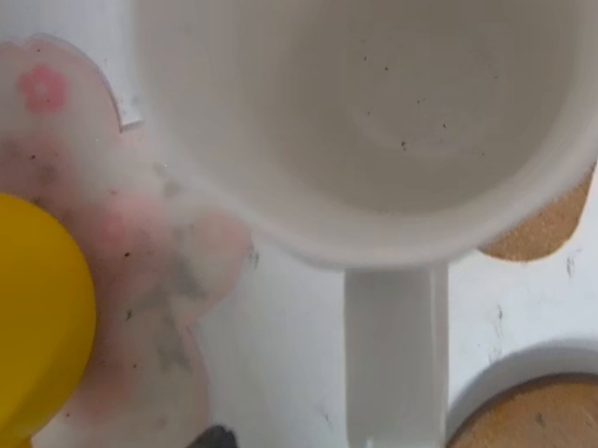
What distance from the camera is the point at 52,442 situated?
24.7cm

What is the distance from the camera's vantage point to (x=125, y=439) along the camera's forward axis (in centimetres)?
23.9

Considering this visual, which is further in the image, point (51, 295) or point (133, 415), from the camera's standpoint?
point (133, 415)

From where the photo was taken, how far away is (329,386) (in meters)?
0.218

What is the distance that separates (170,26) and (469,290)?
136 millimetres

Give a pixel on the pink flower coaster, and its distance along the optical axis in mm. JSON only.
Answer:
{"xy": [137, 238], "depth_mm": 235}

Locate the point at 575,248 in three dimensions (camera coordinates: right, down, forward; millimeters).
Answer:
(94, 9, 189)

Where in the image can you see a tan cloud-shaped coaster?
(540, 219)

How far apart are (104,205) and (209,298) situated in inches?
1.91

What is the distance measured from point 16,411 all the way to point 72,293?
32 millimetres

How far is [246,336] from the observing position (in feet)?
0.741

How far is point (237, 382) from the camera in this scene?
227 mm

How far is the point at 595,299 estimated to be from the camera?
188 millimetres

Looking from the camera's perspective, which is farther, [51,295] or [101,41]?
[101,41]

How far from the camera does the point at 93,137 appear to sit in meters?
0.239

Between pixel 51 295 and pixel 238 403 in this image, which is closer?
pixel 51 295

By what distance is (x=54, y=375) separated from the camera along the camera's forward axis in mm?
213

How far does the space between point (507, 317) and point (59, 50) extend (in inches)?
7.27

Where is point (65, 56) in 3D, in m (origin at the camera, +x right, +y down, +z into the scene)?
(-0.080, -0.059, 0.241)
